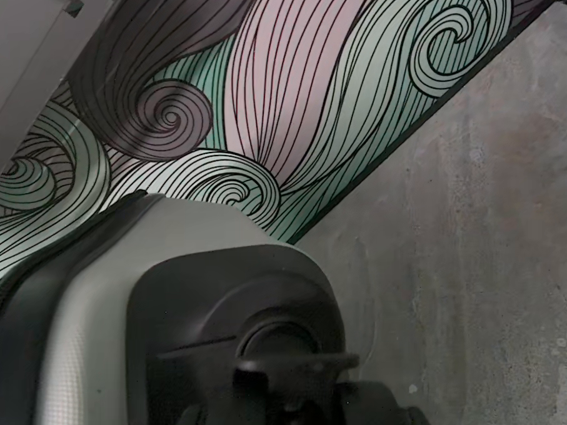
Tell me the distance from the camera to the spot at (402, 338).

15.2 inches.

The spot at (421, 348) is how far from the camera?

14.5 inches.

Could you estimate how far the spot at (184, 192) is from the camera?

22.3 inches.

I'm trying to figure out if the spot at (25, 70) or the spot at (436, 199) is closer to the camera. Which?

The spot at (25, 70).

does the spot at (216, 84) sit further than 10 inches away from the lens
Return a boolean.

True

